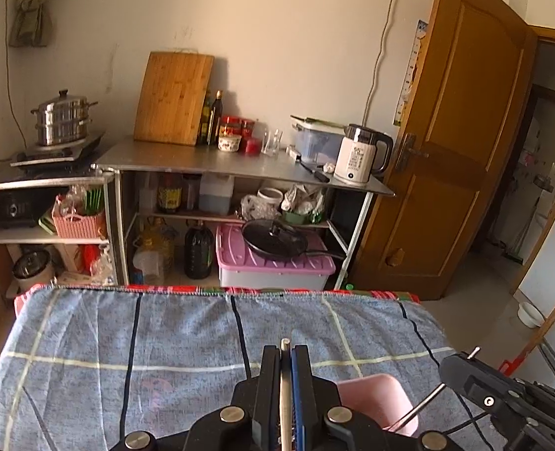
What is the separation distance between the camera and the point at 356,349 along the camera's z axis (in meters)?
0.450

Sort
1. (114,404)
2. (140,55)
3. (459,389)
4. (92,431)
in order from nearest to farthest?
(459,389)
(92,431)
(114,404)
(140,55)

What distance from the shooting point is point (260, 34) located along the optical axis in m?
1.257

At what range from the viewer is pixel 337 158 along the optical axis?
4.363 ft

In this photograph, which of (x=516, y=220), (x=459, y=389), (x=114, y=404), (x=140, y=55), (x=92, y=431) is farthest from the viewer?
(x=516, y=220)

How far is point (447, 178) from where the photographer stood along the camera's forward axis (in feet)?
4.573

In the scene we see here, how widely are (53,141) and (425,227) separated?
1.825 m

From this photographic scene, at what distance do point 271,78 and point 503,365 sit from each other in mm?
1834

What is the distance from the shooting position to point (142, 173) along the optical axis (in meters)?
1.295

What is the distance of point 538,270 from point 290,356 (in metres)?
3.003

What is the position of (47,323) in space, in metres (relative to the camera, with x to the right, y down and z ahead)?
(-0.364, 0.135, 0.361)

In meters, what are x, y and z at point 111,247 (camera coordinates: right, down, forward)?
(-0.672, 0.064, 1.105)

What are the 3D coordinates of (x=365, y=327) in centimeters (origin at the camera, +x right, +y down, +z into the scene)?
(15.4, 17.5, 49.6)

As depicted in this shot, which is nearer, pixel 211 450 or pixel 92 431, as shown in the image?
pixel 211 450

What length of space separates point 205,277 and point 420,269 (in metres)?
1.250

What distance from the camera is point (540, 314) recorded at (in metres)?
1.815

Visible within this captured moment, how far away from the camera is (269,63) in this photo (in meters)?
1.335

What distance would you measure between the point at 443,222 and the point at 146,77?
1.695 m

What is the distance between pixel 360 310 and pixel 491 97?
1.437 m

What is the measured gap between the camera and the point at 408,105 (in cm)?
120.2

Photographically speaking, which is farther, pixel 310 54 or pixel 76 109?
pixel 310 54

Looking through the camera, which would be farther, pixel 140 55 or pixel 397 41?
pixel 397 41

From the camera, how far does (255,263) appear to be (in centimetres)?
129.7
